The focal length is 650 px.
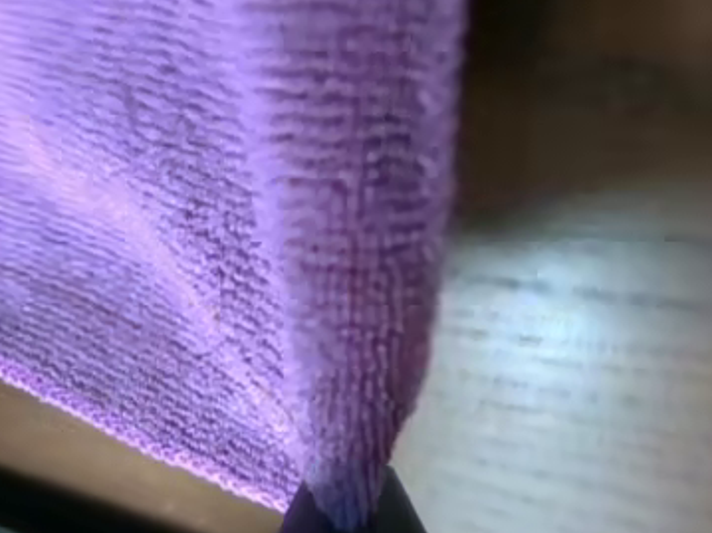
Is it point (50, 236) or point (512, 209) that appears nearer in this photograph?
point (512, 209)

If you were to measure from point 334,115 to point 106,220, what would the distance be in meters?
0.07

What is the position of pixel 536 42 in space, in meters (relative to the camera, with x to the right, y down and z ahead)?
(0.026, -0.032, 0.094)

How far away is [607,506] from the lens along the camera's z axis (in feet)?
0.43

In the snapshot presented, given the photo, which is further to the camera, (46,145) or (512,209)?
(46,145)

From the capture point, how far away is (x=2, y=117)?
0.14 m

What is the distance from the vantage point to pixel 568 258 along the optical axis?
108 millimetres

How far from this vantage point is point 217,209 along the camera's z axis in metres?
0.13

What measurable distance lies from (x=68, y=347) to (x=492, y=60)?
0.13 metres

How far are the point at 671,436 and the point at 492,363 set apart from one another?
3.4 cm

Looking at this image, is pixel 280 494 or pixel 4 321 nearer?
pixel 280 494

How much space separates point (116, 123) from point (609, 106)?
0.300ft

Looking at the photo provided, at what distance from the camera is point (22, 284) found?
16.7cm

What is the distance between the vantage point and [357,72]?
10.2cm

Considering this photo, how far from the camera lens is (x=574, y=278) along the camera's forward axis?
4.31 inches

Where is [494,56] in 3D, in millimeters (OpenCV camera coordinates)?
(21, -31, 97)

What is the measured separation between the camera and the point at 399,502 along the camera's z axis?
0.265 ft

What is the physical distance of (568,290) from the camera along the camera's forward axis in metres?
0.11

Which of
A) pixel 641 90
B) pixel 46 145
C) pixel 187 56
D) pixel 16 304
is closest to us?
pixel 641 90

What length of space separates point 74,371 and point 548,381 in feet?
0.40

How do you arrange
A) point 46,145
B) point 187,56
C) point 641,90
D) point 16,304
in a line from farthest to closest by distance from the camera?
point 16,304
point 46,145
point 187,56
point 641,90

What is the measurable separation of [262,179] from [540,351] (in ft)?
0.20

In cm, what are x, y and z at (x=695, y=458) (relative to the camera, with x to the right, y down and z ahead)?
(6.2, 3.5, 11.7)
